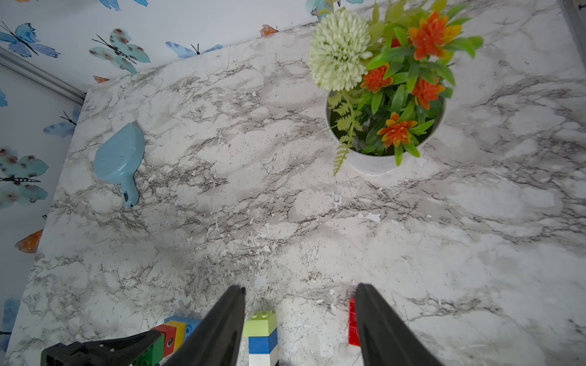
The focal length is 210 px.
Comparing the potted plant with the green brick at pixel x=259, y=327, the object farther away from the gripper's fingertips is the green brick.
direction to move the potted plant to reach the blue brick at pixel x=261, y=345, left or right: left
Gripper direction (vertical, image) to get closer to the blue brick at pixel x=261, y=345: down.
